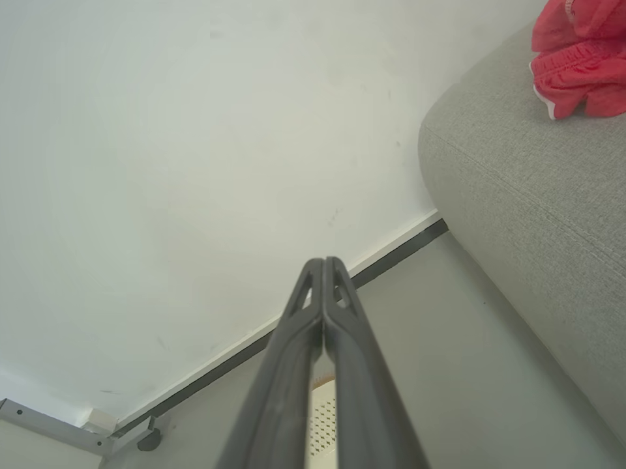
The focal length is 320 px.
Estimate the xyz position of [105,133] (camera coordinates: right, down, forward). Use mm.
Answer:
(-343, -166, 559)

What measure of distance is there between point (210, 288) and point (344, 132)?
0.446m

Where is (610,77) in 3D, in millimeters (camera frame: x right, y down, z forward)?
(199, -107, 201)

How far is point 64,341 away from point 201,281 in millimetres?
383

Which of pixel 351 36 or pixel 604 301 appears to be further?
pixel 351 36

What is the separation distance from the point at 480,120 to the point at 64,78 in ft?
1.959

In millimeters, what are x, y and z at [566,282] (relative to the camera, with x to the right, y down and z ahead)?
(185, 34, 215)

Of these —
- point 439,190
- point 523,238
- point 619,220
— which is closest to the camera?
point 619,220

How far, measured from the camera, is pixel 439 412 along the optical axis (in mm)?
474

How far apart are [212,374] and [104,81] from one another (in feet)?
2.361

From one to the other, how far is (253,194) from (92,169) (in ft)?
0.906

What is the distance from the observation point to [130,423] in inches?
35.97

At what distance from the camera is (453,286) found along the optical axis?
0.607m

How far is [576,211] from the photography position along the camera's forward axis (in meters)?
0.214

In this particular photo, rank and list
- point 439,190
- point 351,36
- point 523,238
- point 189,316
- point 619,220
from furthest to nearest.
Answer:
1. point 189,316
2. point 351,36
3. point 439,190
4. point 523,238
5. point 619,220

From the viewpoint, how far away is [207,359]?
84.5 centimetres

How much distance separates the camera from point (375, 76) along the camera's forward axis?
541 millimetres

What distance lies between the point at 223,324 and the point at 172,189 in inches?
13.91

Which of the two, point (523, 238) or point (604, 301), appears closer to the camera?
point (604, 301)

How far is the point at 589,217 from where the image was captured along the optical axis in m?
0.203

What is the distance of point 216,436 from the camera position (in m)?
0.746

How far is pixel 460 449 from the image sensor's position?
420 mm

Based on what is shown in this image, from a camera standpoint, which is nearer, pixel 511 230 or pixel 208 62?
pixel 511 230
